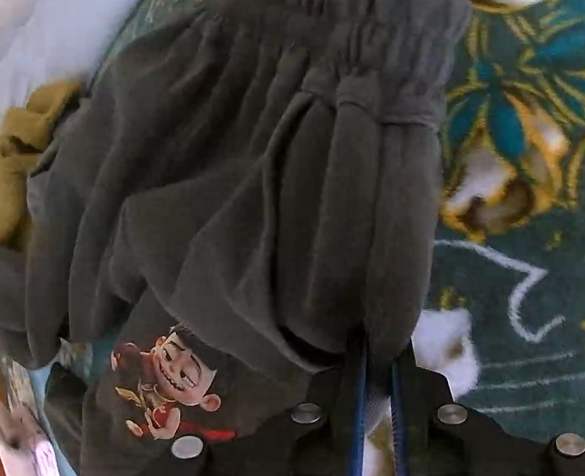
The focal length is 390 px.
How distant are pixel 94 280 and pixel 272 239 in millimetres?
170

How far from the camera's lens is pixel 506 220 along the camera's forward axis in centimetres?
13.4

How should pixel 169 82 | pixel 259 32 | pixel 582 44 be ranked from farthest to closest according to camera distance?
pixel 169 82
pixel 259 32
pixel 582 44

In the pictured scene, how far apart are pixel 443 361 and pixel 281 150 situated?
110mm

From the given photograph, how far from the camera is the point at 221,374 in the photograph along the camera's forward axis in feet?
0.63

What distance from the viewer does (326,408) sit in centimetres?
8.2

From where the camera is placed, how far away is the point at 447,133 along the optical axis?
0.503 ft

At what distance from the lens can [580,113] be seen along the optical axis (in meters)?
0.12

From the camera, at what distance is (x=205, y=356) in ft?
0.66

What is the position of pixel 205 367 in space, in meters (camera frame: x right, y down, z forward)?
(-0.050, 0.069, 0.199)

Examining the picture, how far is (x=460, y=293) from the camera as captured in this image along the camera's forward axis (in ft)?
0.47

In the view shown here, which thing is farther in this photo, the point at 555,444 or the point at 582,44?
the point at 582,44

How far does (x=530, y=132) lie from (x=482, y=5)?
0.239 ft

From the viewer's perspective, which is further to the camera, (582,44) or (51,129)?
(51,129)

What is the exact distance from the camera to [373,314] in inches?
4.52

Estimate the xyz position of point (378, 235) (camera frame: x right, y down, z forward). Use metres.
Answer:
(0.027, -0.001, 0.117)

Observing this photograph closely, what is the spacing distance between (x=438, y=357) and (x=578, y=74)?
0.448ft

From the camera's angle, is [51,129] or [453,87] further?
[51,129]

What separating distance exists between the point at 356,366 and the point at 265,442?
0.120ft

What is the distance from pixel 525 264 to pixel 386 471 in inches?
4.63

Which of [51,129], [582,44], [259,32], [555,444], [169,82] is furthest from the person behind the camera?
[51,129]

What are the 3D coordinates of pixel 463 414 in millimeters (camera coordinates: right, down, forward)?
(35, 39, 71)

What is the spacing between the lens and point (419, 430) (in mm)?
72
